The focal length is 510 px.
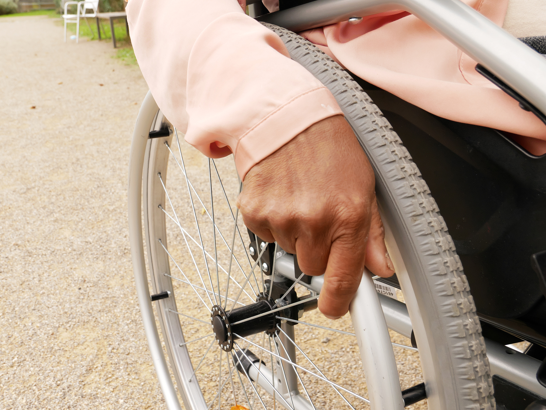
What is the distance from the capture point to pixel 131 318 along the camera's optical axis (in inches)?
75.5

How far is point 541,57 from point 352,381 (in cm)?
133

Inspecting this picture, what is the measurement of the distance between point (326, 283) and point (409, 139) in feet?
0.97

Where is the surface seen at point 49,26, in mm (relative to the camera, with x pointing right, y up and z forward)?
(-6431, 5120, 14469)

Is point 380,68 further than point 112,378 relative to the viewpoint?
No

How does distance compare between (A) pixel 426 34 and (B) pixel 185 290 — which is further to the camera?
(B) pixel 185 290

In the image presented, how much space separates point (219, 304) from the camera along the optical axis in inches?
46.5

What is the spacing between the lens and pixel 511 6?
28.7 inches

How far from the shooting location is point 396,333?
1812mm

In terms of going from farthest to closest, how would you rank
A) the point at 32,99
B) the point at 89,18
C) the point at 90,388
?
the point at 89,18, the point at 32,99, the point at 90,388

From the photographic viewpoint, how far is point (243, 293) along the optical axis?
78.4 inches

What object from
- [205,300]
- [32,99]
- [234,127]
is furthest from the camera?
[32,99]

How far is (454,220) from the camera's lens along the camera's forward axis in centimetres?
74

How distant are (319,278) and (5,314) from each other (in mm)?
1531

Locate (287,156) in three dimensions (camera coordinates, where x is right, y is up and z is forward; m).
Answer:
(0.02, 0.05, 0.54)

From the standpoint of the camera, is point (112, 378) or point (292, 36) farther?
point (112, 378)

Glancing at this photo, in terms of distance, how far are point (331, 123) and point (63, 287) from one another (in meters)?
1.86

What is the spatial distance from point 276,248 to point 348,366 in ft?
2.60

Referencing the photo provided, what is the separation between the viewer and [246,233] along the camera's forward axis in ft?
7.92

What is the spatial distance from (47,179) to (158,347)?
208 centimetres

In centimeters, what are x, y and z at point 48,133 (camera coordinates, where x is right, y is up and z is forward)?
(-177, 56, 398)

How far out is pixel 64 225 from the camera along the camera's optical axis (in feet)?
8.50

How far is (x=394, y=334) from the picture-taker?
1767 millimetres
